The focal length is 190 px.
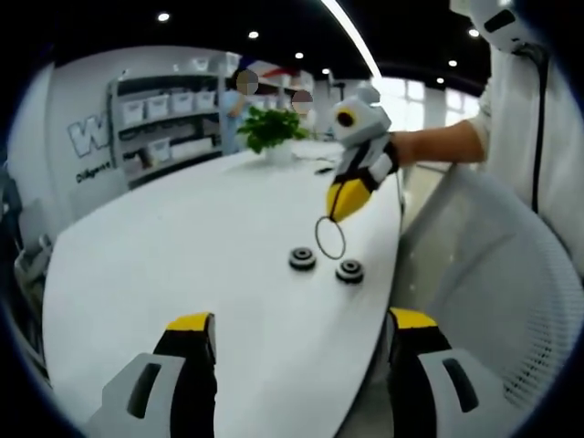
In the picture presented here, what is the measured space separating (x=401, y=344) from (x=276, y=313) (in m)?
0.177

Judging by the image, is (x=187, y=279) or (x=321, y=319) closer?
(x=321, y=319)

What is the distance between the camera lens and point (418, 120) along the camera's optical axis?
144.85 inches

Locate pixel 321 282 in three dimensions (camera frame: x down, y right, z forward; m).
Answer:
(0.084, 0.036, 0.268)

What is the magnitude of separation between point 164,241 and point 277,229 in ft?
0.844

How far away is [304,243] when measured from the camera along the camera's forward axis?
35.3 cm

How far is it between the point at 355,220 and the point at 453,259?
25.3cm

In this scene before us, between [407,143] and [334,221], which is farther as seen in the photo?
[407,143]

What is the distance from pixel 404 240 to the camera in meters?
0.362

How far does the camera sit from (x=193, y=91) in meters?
1.988

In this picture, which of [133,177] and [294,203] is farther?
[133,177]

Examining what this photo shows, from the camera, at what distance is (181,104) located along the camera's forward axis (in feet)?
5.271

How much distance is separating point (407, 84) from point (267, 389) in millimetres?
5742

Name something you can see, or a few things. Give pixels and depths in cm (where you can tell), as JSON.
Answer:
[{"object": "white table", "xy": [183, 247], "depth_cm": 33.9}, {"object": "black ring", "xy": [318, 239]}]

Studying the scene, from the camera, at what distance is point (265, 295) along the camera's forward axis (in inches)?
9.74

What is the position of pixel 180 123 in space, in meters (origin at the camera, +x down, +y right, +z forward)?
(-1.427, -1.652, 2.119)

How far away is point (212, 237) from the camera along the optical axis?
1.218ft

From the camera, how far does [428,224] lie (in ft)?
0.993
